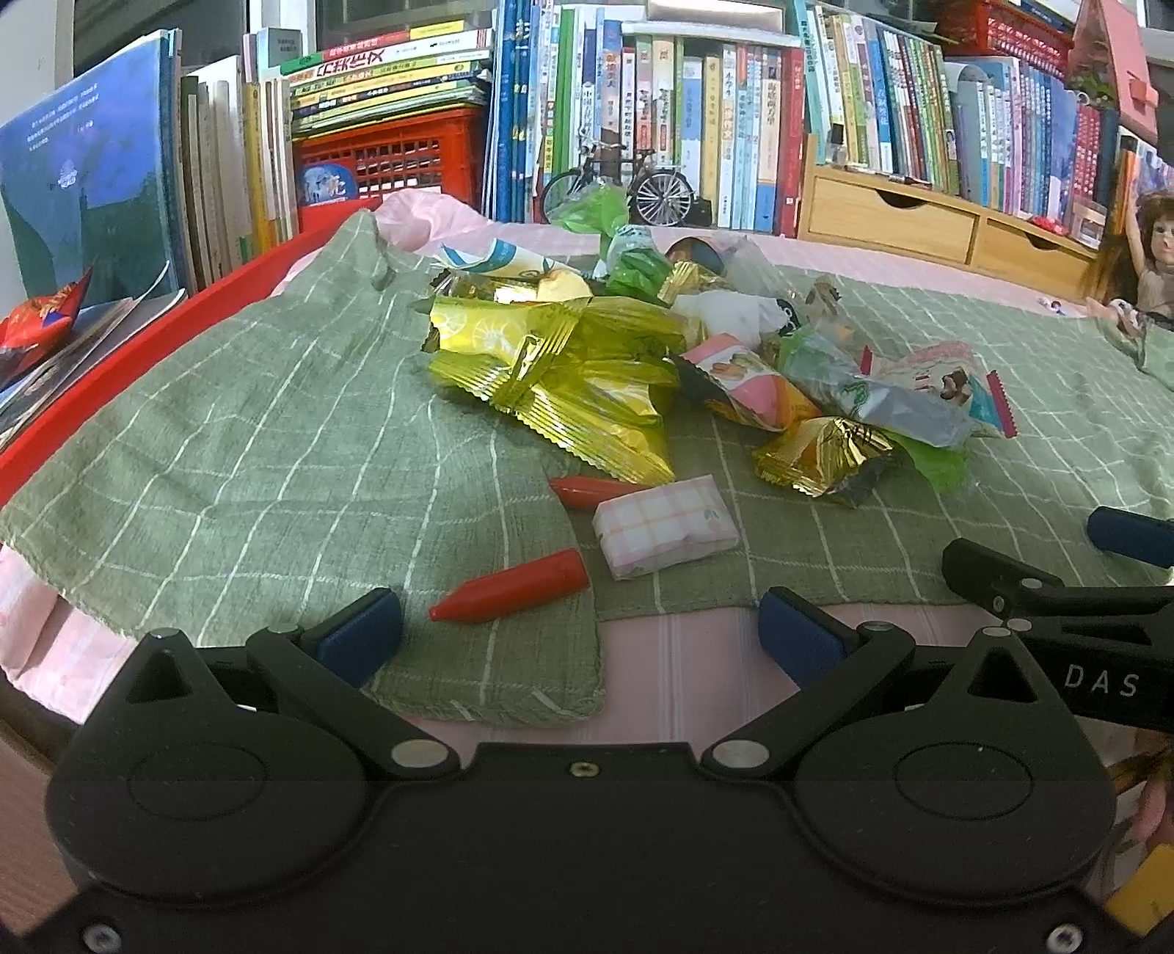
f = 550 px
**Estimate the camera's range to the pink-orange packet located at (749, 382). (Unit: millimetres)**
Approx. 183 millimetres.

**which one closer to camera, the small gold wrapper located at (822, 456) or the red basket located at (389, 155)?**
The small gold wrapper.

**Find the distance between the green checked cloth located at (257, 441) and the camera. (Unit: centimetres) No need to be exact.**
Approx. 21 centimetres.

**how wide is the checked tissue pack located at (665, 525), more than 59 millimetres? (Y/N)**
N.

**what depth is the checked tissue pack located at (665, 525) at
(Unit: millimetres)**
Approx. 162 millimetres.

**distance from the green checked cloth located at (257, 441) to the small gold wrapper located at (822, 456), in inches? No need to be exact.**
Approx. 9 inches.

